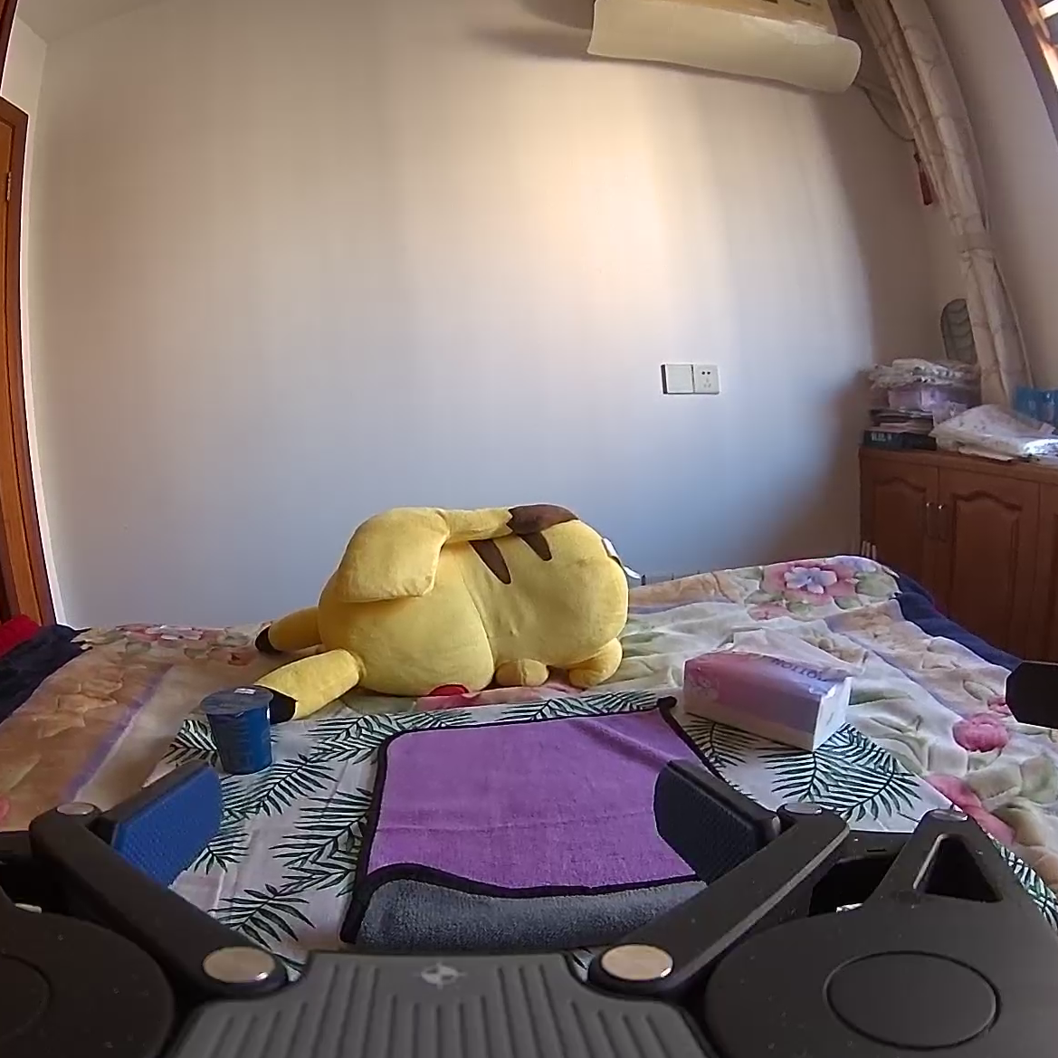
Swinging the camera to the left, is the blue cup lost from view earlier or later than the middle of the current shot?
=> Later.
To centre the blue cup by extending the frame, which side should I extend, right or left?
=> Left.
Mirror this picture across its horizontal midline: is the tissue pack now right or left of centre?
=> Right.
Sliding the tissue pack straight sideways out of the frame, which way is the shorter trip, right or left?
=> Right.
